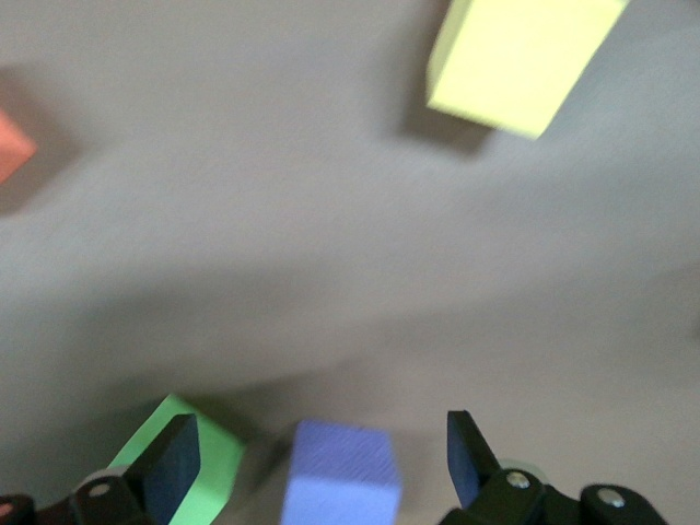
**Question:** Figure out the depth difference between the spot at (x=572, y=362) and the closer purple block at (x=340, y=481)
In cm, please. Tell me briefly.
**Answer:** That's about 6.2 centimeters.

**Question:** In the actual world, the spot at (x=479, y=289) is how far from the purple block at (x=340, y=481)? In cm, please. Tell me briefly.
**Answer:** That's roughly 14.1 centimeters.

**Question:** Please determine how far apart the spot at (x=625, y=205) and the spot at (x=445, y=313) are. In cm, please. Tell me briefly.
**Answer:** About 13.5 centimeters, straight-line.

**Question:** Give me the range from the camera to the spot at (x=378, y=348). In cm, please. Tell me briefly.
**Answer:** It's about 27.4 centimeters away.

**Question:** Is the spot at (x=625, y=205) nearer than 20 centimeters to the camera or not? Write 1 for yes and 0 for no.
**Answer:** 0

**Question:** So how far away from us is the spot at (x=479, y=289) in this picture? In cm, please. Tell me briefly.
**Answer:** Looks like 27.2 centimeters.

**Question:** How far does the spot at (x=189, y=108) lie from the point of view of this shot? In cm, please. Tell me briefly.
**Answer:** The spot at (x=189, y=108) sits about 24.9 centimeters away.

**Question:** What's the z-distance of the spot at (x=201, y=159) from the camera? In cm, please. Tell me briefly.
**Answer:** It's about 25.3 centimeters away.

